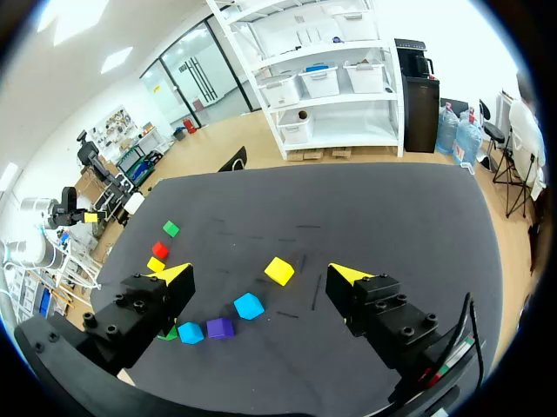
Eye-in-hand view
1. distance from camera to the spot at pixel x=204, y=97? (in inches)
Approximately 141.3 inches.
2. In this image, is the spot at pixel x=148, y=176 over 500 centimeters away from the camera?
No.
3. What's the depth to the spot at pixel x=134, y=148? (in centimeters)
Roughly 341.1 centimeters from the viewpoint.
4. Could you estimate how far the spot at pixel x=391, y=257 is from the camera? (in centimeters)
Roughly 22.4 centimeters.
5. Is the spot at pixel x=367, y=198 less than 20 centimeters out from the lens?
No.
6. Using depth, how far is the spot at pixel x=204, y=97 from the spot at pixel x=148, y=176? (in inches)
That's roughly 87.3 inches.
